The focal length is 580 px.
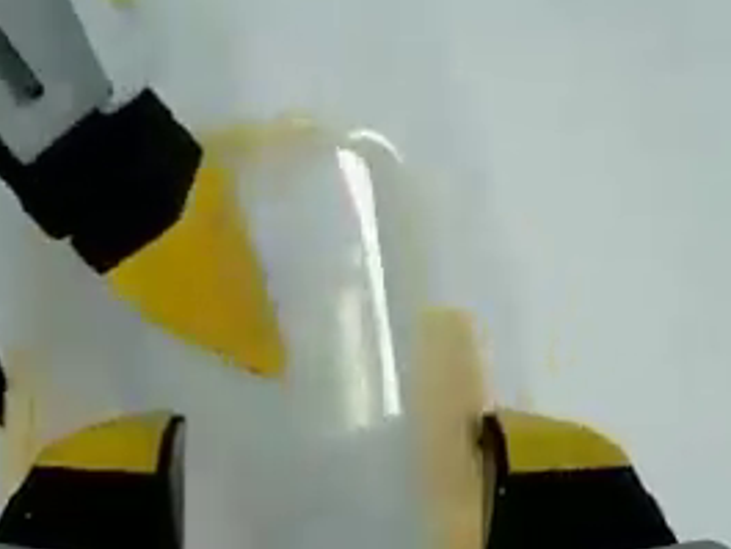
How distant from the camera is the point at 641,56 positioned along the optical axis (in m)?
0.238

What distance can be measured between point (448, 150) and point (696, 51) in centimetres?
13.9

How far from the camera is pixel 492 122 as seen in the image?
0.233 m

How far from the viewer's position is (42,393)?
0.694 ft

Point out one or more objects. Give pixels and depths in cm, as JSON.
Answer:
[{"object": "container", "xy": [332, 222], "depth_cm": 22.5}]

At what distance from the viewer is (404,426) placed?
0.661 feet

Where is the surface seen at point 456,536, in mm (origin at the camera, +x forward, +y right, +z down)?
(189, 32, 93)

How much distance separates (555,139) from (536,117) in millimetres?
13

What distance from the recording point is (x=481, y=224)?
0.221 m

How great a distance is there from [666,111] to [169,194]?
0.730ft

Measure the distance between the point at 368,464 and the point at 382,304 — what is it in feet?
0.192

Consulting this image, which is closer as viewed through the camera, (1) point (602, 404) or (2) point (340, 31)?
(1) point (602, 404)

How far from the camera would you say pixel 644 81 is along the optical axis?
0.234 m

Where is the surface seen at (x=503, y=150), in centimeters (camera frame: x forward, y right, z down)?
(22.9, 5.6, -4.9)

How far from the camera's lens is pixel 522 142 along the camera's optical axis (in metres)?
0.229

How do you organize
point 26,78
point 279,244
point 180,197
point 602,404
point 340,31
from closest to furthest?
point 26,78
point 180,197
point 602,404
point 279,244
point 340,31

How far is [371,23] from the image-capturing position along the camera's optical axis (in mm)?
251

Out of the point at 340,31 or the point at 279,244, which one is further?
the point at 340,31
